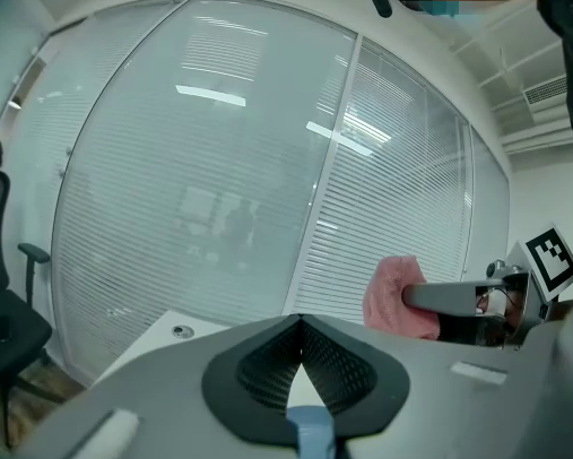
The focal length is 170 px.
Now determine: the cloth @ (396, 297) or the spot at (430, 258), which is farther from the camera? the spot at (430, 258)
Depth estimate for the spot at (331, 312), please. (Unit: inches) about 23.8 inches
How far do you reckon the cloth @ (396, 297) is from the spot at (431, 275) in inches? about 35.3 inches
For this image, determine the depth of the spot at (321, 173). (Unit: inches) about 24.3 inches
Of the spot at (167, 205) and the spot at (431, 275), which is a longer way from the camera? the spot at (431, 275)
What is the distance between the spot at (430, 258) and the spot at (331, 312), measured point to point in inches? about 24.4 inches
